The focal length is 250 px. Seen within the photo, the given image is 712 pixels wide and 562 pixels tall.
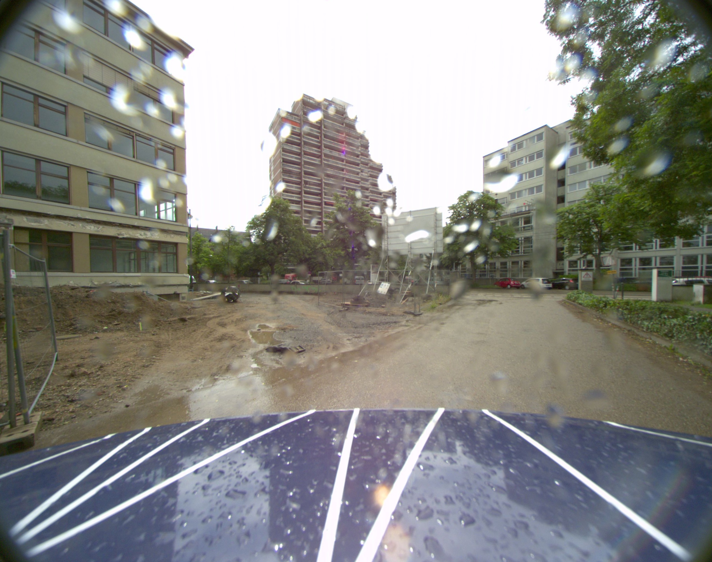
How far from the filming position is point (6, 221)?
1365 cm

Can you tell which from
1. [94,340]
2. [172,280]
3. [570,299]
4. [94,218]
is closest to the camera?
[94,340]

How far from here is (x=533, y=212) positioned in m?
38.3

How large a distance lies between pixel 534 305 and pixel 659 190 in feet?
31.7

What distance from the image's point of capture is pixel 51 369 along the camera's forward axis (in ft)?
14.4

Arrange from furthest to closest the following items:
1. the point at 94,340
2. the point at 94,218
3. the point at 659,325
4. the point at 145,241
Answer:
the point at 145,241 > the point at 94,218 > the point at 94,340 > the point at 659,325

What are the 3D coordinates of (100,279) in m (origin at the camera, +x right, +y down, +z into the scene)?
(-17.23, -0.27, 16.75)

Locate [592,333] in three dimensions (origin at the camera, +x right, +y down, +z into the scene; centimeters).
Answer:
(651, 139, 692)

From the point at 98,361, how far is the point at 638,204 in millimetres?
12099

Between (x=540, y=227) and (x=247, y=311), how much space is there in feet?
144

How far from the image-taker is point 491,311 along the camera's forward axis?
11852 millimetres

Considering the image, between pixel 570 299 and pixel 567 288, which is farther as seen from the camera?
pixel 567 288

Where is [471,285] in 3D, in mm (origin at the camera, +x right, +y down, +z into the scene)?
(17108, 230, 37462)

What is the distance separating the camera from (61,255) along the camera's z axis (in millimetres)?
18769

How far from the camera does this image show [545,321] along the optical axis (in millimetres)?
8937

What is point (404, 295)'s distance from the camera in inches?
688

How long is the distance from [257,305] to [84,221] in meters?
12.4

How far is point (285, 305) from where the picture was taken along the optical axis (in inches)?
649

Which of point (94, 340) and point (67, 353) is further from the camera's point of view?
point (94, 340)

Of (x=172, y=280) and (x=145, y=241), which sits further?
(x=172, y=280)

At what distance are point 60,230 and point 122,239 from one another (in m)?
2.99

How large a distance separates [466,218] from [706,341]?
3447 cm

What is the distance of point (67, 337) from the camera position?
7.15 m
